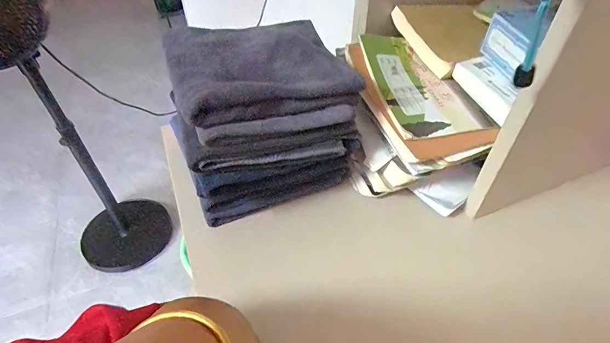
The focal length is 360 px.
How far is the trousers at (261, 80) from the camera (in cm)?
38.0
